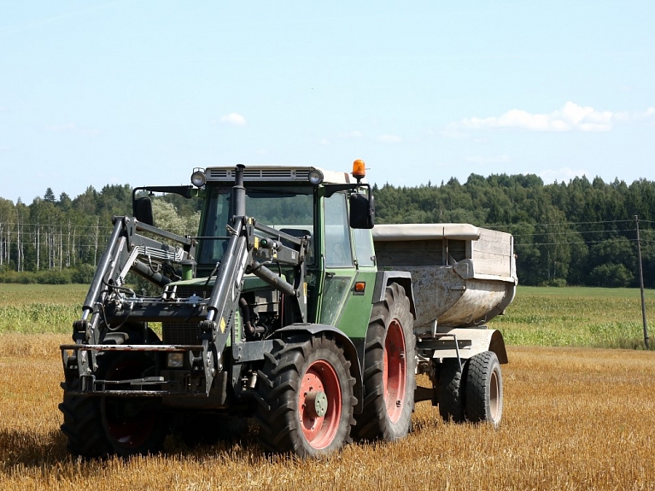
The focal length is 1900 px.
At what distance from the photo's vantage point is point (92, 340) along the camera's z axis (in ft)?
50.7

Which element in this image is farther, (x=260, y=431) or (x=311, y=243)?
(x=311, y=243)

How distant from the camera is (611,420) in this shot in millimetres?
23077

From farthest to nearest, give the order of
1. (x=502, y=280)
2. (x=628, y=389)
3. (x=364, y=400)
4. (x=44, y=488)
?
1. (x=628, y=389)
2. (x=502, y=280)
3. (x=364, y=400)
4. (x=44, y=488)

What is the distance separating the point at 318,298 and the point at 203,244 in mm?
1348

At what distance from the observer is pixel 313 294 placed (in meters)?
17.9

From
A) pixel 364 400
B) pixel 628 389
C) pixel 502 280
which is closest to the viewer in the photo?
pixel 364 400

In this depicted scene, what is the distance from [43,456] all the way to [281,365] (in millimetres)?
2813

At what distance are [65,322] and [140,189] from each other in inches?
2205

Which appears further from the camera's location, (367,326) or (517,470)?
(367,326)

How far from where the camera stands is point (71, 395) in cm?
1596

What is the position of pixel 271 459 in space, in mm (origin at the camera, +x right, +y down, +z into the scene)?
(-449, 1709, 15156)

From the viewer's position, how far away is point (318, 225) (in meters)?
18.2

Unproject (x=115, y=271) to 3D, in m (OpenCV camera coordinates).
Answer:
(-1.79, 0.22, 16.03)

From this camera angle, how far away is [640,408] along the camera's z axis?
26343 millimetres

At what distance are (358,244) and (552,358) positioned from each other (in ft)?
117

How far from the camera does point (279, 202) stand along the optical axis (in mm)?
18438

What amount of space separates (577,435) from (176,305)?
5910 mm

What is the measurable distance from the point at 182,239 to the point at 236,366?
252 cm

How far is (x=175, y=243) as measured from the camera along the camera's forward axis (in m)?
19.3

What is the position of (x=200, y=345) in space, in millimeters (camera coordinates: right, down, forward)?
(-984, 773, 14703)

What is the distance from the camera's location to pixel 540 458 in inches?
630
